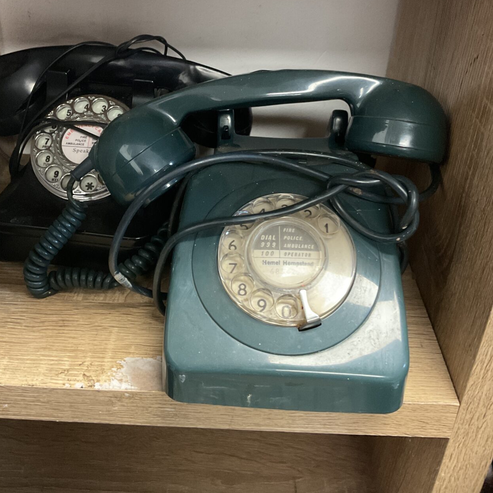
How long would a straight line from the teal coiled cord seen at (x=80, y=274) to the teal rotary telephone seen at (x=270, y=240) be? Spell it out.
Answer:
Fourteen centimetres.
What is the direct line distance between the black rotary telephone seen at (x=69, y=133) and the clear plastic dial seen at (x=287, y=261)? Spell it out.
Answer:
Nineteen centimetres.
the clear plastic dial seen at (x=287, y=261) how wide
Spell it out.
Answer:
Eight centimetres.
Planning a pinch grasp on the teal coiled cord seen at (x=80, y=274): how wide is it? Spell it out.
Answer:
Eight centimetres.
Verify: width of the teal rotary telephone seen at (x=270, y=240) > 11 centimetres? Return a boolean.
Answer:
True
